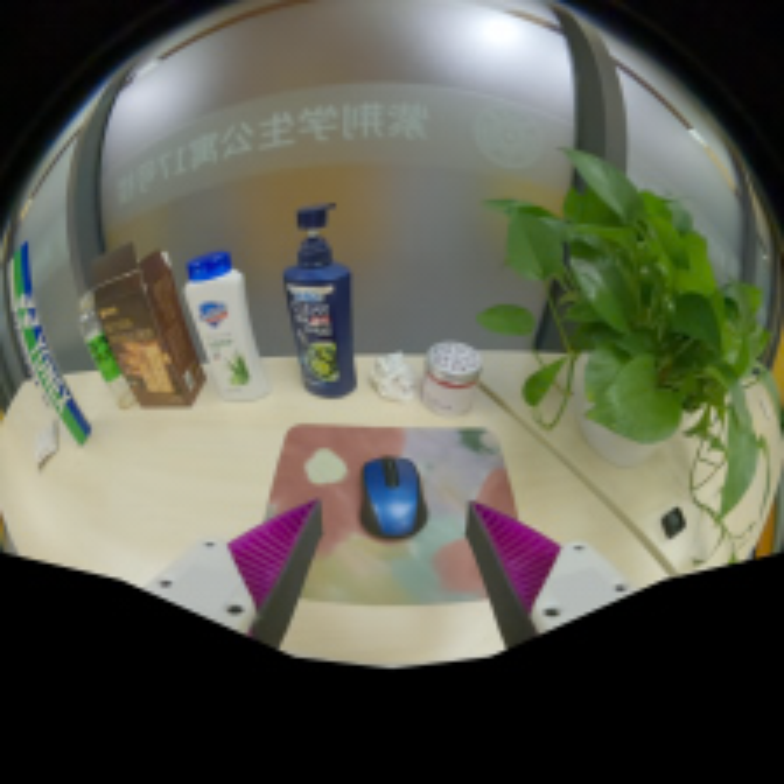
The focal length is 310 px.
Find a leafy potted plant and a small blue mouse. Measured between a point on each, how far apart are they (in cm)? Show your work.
Leafy potted plant: pixel (624, 253), depth ~ 19.3 cm
Small blue mouse: pixel (393, 502), depth ~ 25.8 cm
Gap across the image ~ 30.5 cm
Depth gap = 25.8 - 19.3 = 6.5 cm
Straight-line distance = sqrt(gap across the image**2 + depth gap**2) = sqrt(30.5**2 + 6.5**2) = 31.2 cm
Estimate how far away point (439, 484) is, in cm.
31.0
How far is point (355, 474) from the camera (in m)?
0.32
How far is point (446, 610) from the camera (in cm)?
21.3
